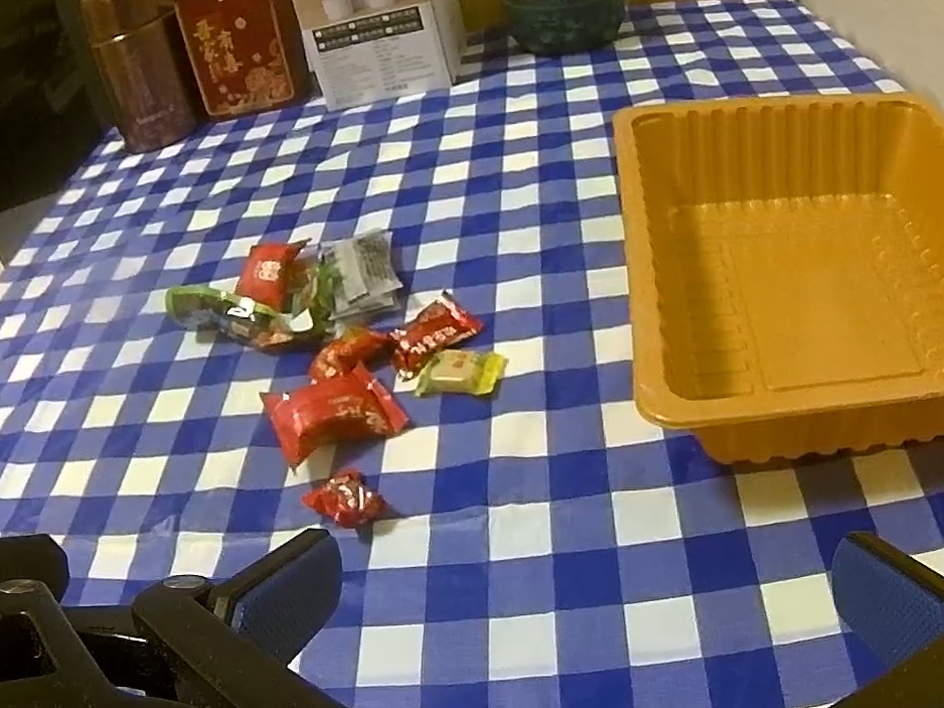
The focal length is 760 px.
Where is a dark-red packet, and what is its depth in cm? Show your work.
Location: (440, 325)
Endpoints: (393, 358), (464, 310)
Size in pixels = √((464 - 393)² + (358 - 310)²) = 86 px
Real size ≈ 4.9 cm
Distance = focal length · real size / size in pixels = 760 · 4.9 / 86 = 43.3 cm
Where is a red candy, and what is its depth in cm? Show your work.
Location: (350, 407)
Endpoints: (325, 379), (345, 440)
Size in pixels = √((345 - 325)² + (440 - 379)²) = 64 px
Real size ≈ 3.3 cm
Distance = focal length · real size / size in pixels = 760 · 3.3 / 64 = 39.2 cm
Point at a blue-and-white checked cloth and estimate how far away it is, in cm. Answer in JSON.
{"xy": [569, 575], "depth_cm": 30.7}
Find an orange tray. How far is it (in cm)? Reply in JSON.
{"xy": [837, 280], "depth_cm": 42.7}
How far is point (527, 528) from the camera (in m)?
0.328
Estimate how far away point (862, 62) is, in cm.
65.4
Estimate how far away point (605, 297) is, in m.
0.442
